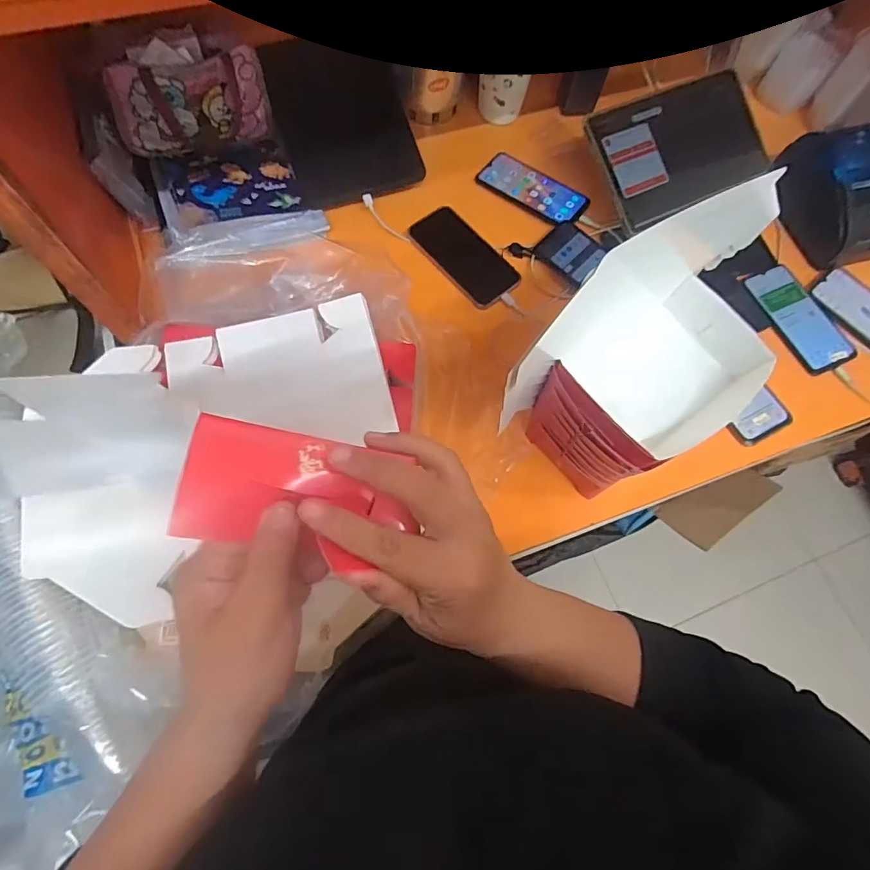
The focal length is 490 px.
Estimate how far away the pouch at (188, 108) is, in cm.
63.2
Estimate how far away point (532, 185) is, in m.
0.730
